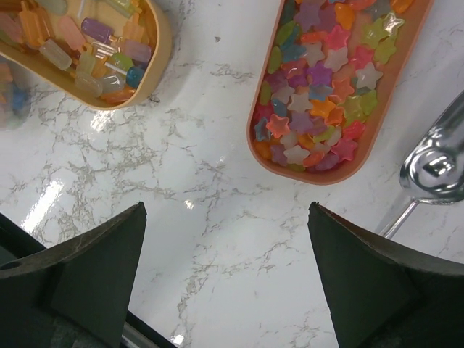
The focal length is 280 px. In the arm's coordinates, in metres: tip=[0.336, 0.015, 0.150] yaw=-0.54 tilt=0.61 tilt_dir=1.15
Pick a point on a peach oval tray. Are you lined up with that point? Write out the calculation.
Peach oval tray: pixel (415, 16)
Going straight down, the gripper lands at: (239, 160)
Gap right in the image ≈ 0.132 m
Gap up in the image ≈ 0.119 m
Image right, in the arm's axes = (cos(yaw), sin(yaw)) = (cos(-0.54), sin(-0.54)) = (0.858, -0.514)
Image up, in the arm's axes = (-sin(yaw), cos(yaw)) = (0.514, 0.858)
Move = gap right * image right + gap up * image up = 0.132 * (0.858, -0.514) + 0.119 * (0.514, 0.858) = (0.174, 0.034) m
Goal = tip + move = (0.336, 0.015) + (0.174, 0.034) = (0.510, 0.049) m
Distance to move = sqrt(0.174^2 + 0.034^2) = 0.177 m
Lined up (within 0.02 m)? 0.177 >= 0.02, so no
